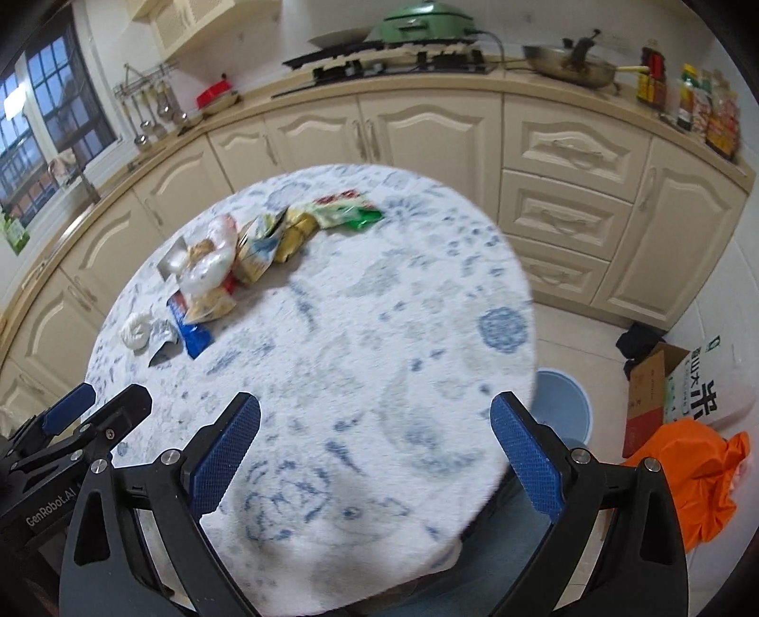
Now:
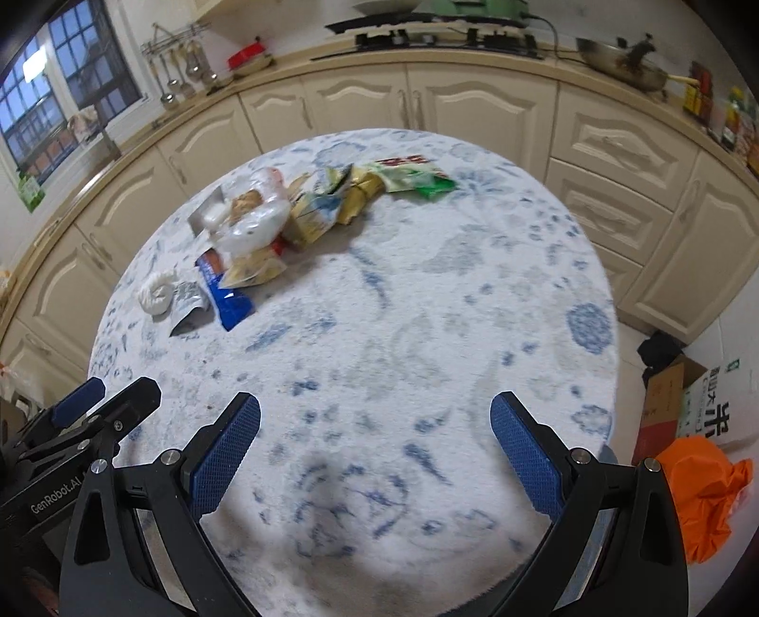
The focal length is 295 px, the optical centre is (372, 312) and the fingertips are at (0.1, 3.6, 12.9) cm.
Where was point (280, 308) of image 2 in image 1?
[233, 338]
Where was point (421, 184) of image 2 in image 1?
[348, 218]
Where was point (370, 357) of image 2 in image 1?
[299, 372]
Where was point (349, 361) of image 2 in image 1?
[283, 377]
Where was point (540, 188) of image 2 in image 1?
[465, 205]
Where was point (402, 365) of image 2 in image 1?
[325, 377]
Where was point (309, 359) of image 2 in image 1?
[253, 377]
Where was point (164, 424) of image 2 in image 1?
[146, 439]
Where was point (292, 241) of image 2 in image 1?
[241, 280]
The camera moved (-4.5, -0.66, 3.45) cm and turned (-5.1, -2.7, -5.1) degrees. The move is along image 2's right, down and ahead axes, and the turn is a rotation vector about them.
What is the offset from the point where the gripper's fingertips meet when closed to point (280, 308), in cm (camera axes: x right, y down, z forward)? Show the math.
In image 1: (233, 338)
Lens distortion: too large to triangulate
Estimated depth ≈ 21.6 cm
Right of the camera ≈ -7.0 cm
Down from the camera ≈ -0.3 cm
Offset = (right, down, depth) - fingertips = (-7.0, -0.3, 21.6) - (0.1, 3.6, 12.9) = (-7.1, -3.9, 8.7) cm
Between the fingers? no
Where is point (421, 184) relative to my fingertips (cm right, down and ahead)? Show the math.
In image 1: (348, 218)
Lens distortion: too large to triangulate
Estimated depth ≈ 24.3 cm
Right of the camera ≈ 4.3 cm
Down from the camera ≈ -11.4 cm
Offset = (right, down, depth) - fingertips = (4.3, -11.4, 24.3) - (0.1, 3.6, 12.9) = (4.2, -15.0, 11.4) cm
Between the fingers? no
